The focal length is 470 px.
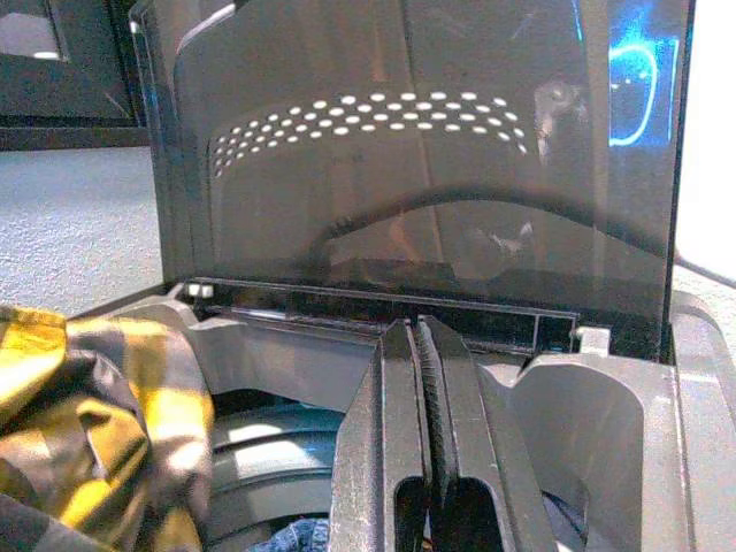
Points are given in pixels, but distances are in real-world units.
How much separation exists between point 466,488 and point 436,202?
25.8 cm

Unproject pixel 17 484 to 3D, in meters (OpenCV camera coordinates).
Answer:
(-0.177, 0.108, 0.230)

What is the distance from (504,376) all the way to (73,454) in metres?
0.247

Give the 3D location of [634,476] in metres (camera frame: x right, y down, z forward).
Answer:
(0.104, 0.082, 0.181)

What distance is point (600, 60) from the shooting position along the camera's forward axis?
0.238 m

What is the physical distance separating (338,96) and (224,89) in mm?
118

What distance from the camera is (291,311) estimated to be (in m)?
0.382

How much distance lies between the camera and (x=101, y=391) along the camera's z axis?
287mm

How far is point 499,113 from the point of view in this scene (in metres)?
0.275

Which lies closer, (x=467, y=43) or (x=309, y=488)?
(x=467, y=43)

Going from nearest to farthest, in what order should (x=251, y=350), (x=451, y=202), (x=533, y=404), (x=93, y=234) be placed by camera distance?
1. (x=533, y=404)
2. (x=451, y=202)
3. (x=251, y=350)
4. (x=93, y=234)

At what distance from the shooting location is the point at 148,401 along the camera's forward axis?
32.6cm

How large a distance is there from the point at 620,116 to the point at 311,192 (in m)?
0.220

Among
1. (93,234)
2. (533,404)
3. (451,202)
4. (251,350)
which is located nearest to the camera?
(533,404)

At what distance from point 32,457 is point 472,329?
0.255 m

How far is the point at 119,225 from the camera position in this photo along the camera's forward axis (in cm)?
58.3

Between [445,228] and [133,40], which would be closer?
[445,228]

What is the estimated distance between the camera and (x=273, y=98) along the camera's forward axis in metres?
0.365

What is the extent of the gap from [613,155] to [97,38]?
620mm

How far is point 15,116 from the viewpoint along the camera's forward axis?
508mm

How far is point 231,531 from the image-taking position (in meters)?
0.419

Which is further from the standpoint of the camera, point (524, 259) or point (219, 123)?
point (219, 123)

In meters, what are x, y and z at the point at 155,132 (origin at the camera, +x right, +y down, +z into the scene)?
(-0.204, -0.130, 0.438)
